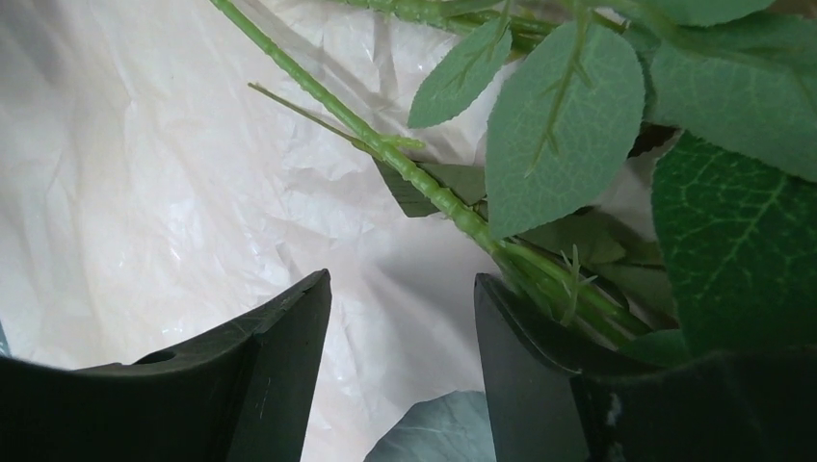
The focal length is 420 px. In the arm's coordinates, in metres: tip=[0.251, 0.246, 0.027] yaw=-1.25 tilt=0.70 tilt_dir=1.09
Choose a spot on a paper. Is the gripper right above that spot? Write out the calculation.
Paper: pixel (185, 197)
Where the gripper would land: (417, 267)
Gap right in the picture ≈ -0.130 m
Gap up in the picture ≈ 0.009 m
Picture right, in the arm's axes = (cos(yaw), sin(yaw)) = (cos(-1.25), sin(-1.25)) = (0.315, -0.949)
Picture up, in the arm's axes = (-sin(yaw), cos(yaw)) = (0.949, 0.315)
Move = gap right * picture right + gap up * picture up = -0.130 * (0.315, -0.949) + 0.009 * (0.949, 0.315) = (-0.032, 0.126) m
Goal = tip + move = (0.251, 0.246) + (-0.032, 0.126) = (0.219, 0.372) m
Length of the move = sqrt((-0.032)^2 + 0.126^2) = 0.130 m
Lined up (within 0.02 m)? 0.130 >= 0.02, so no
